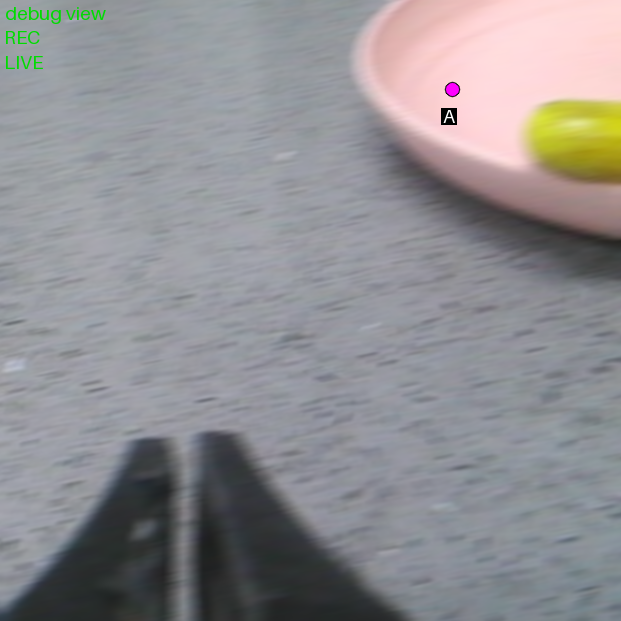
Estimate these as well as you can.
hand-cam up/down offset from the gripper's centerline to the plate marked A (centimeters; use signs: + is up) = +3
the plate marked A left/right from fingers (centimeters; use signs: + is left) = -10
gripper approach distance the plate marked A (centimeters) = 21
